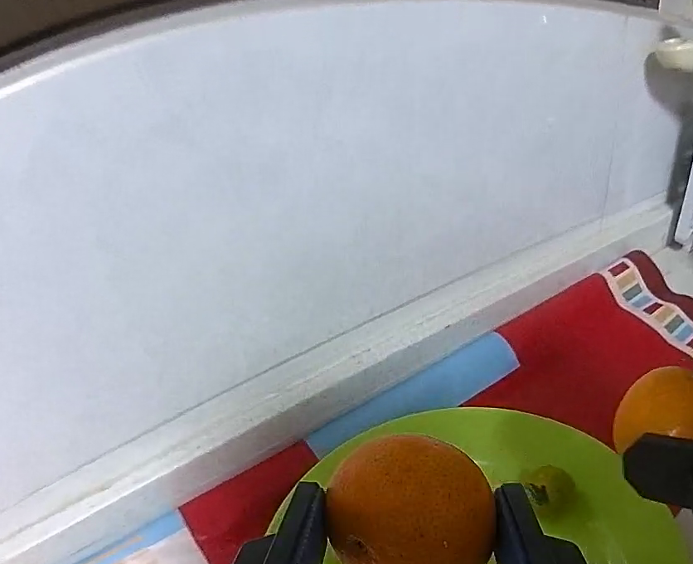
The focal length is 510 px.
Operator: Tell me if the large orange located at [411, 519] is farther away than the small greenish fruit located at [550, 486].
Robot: nope
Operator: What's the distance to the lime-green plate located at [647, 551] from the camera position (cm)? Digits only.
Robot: 19.7
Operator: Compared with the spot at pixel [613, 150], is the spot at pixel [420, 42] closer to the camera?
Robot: yep
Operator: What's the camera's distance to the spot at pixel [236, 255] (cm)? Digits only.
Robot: 24.1
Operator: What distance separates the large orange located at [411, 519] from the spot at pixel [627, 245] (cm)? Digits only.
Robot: 42.3
